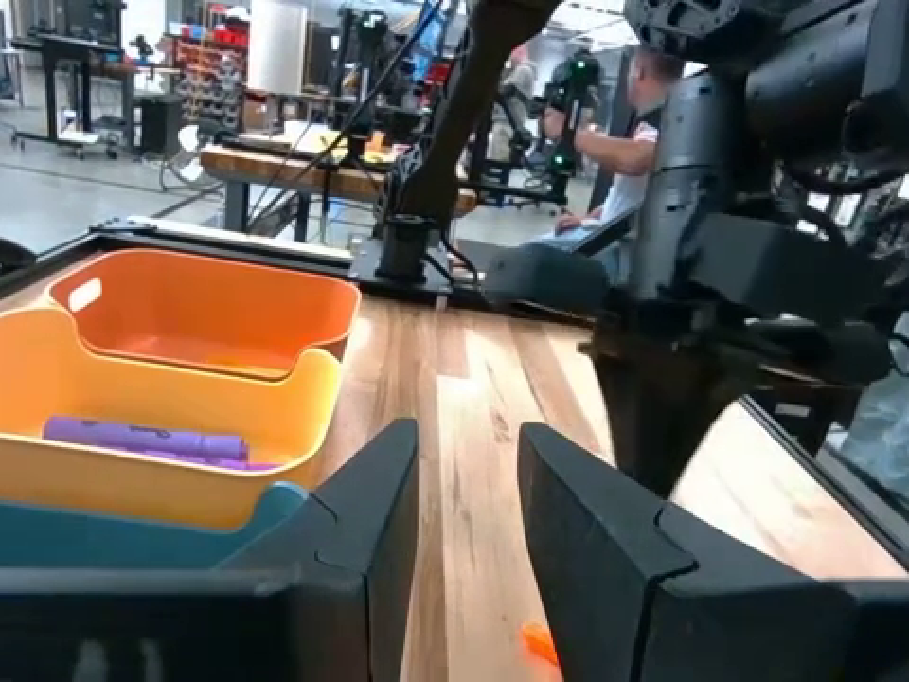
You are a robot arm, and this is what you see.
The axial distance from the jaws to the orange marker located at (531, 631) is 0.146m.
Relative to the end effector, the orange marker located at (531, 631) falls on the right.
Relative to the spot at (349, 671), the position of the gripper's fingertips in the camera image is higher.
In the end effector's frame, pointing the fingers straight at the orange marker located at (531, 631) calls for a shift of 0.043m to the right and 0.187m down.
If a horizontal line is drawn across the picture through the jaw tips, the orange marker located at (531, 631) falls below it.
